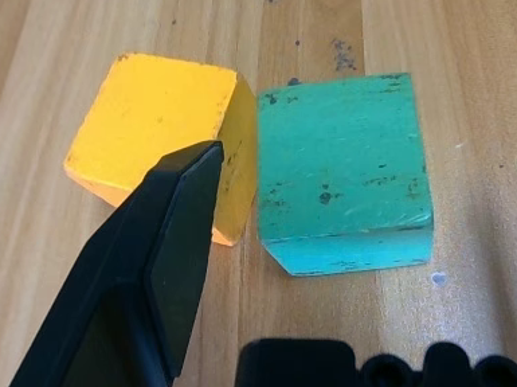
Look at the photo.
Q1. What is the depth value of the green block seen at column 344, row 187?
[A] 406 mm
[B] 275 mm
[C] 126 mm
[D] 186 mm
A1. [C]

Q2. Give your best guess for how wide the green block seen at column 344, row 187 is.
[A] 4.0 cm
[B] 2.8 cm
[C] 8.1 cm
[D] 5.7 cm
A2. [A]

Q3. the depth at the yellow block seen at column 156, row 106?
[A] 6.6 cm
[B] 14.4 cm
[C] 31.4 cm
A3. [B]

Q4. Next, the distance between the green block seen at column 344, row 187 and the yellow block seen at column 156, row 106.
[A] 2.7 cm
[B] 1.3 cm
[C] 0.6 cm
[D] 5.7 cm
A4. [D]

